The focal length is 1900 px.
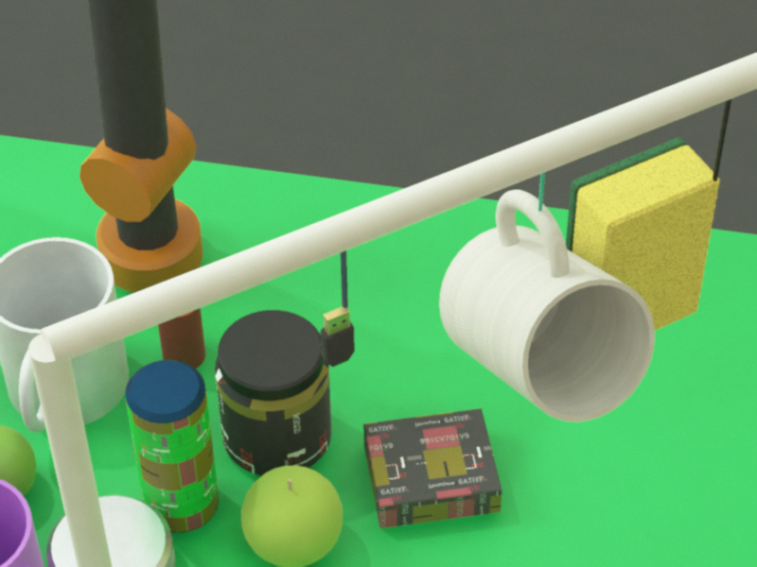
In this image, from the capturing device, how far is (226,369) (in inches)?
51.28

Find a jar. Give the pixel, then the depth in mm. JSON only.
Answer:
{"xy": [272, 391], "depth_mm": 1293}

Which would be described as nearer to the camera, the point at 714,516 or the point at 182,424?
the point at 182,424

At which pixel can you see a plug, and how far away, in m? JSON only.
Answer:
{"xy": [337, 336], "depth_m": 0.929}

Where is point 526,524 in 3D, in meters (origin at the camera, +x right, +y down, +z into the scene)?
(0.104, 0.169, 1.339)

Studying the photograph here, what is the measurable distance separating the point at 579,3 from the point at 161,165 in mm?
1809

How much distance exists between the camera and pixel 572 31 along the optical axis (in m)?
3.061

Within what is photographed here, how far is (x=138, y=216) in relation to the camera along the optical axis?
142.0 centimetres

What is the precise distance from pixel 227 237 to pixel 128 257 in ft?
0.314

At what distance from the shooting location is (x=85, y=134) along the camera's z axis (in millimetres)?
2909

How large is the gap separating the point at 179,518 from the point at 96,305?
0.632 feet

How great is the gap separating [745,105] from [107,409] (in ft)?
5.765

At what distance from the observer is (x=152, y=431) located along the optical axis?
1.246 meters

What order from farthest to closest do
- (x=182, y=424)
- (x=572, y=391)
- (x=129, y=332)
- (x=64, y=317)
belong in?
(x=64, y=317) > (x=182, y=424) > (x=572, y=391) > (x=129, y=332)

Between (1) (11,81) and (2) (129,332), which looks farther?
(1) (11,81)

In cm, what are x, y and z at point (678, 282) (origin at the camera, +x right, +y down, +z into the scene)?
(16.7, -0.1, 105.5)

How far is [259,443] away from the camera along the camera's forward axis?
1.333 metres

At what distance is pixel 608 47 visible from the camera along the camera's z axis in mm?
3034

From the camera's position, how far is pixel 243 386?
1.296m
